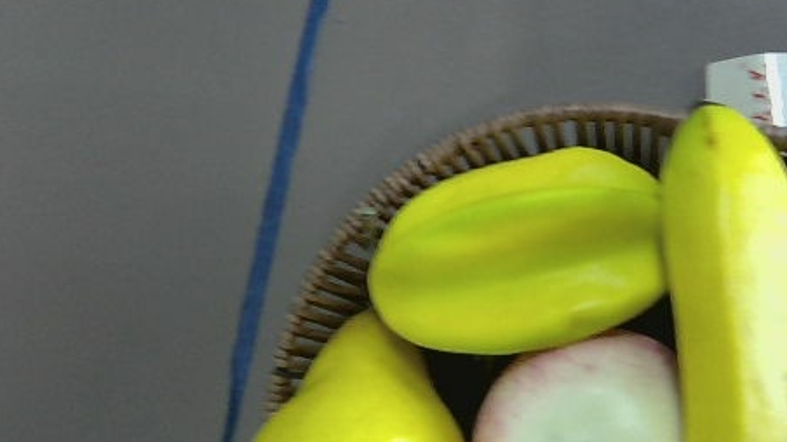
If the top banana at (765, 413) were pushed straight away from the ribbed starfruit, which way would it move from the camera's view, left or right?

Right.

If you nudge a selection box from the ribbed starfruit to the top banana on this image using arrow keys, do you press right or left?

Right.

